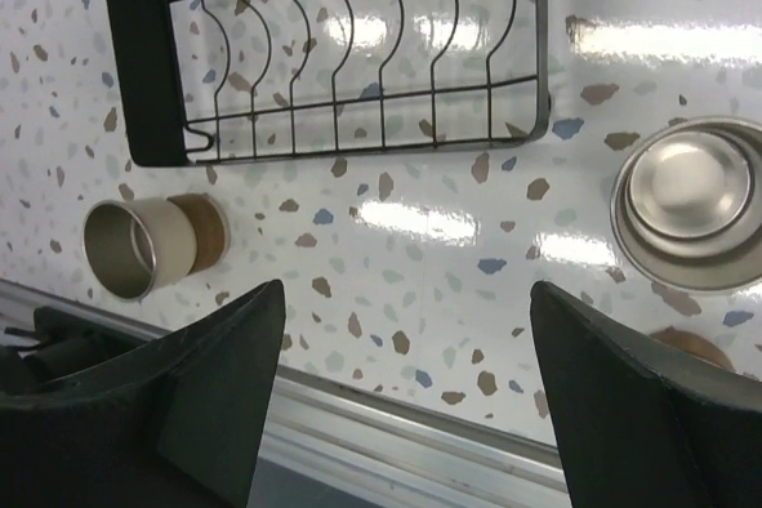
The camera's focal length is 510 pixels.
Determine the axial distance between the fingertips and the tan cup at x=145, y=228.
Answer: Around 14.9 cm.
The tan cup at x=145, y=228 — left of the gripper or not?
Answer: Yes.
